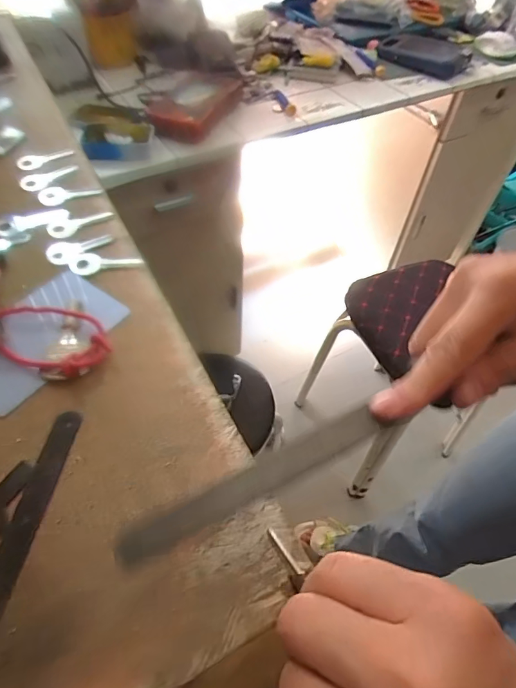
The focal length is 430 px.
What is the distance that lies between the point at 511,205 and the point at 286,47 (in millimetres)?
1037

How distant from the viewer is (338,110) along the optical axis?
2.497ft

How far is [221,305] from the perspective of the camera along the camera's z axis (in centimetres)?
100.9

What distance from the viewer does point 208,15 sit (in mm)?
920

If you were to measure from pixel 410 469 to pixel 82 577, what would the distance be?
1.15m

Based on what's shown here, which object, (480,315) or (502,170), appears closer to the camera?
(480,315)

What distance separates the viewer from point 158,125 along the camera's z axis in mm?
654

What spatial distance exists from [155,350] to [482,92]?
106.4 cm

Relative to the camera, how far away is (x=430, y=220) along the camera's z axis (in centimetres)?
118.7

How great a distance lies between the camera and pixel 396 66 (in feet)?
2.80

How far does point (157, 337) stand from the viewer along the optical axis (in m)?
0.24

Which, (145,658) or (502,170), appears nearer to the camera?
(145,658)

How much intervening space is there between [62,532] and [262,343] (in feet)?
3.92

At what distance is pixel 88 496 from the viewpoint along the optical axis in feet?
0.61

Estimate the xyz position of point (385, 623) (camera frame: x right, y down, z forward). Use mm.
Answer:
(36, 79, 122)

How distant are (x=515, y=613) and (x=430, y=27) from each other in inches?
45.26

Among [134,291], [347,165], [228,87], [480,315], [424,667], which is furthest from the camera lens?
[347,165]

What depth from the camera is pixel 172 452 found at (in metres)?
0.20

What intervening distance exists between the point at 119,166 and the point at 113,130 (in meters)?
0.07

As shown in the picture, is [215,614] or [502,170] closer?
[215,614]

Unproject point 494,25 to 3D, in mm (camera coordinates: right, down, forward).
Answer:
(541, -730, 988)

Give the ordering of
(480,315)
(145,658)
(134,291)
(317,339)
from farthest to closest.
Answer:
(317,339), (134,291), (480,315), (145,658)

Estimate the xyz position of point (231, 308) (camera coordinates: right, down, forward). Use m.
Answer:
(-0.064, -0.085, 1.030)
